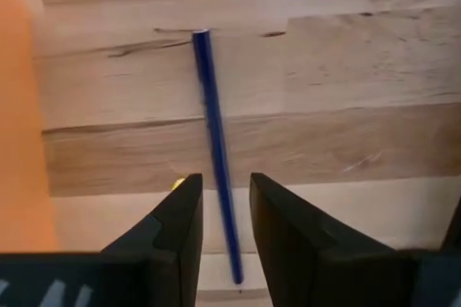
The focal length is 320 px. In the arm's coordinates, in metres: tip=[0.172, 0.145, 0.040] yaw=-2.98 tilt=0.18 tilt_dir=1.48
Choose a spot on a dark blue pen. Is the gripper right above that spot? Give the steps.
Dark blue pen: pixel (213, 132)
Spot straight below the gripper: (227, 115)
Gap right in the image ≈ -0.006 m
Gap up in the image ≈ -0.009 m
Image right, in the arm's axes = (cos(yaw), sin(yaw)) = (cos(-2.98), sin(-2.98)) = (-0.987, -0.161)
Image up, in the arm's axes = (-sin(yaw), cos(yaw)) = (0.161, -0.987)
Move = gap right · image right + gap up · image up = -0.006 · (-0.987, -0.161) + (-0.009) · (0.161, -0.987) = (0.004, 0.010) m
Target = tip + move = (0.172, 0.145) + (0.004, 0.010) = (0.176, 0.155) m
Distance to move = √(0.004² + 0.010²) = 0.011 m
Lined up (within 0.02 m)? 0.011 < 0.02, so yes
